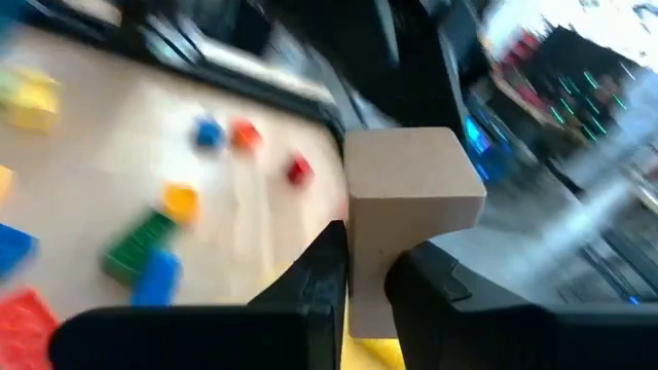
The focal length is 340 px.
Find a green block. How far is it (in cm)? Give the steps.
Position in the image: (124, 262)
Opposite edges: (113, 277), (161, 214)
Size in pixels = √((161 - 113)² + (277 - 214)²) = 79 px
Physical size ≈ 6.6 cm
Depth = focal length × physical size / size in pixels = 340 × 6.6 / 79 = 28.4 cm
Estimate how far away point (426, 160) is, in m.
0.084
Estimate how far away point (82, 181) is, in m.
0.325
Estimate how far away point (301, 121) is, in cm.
63.7
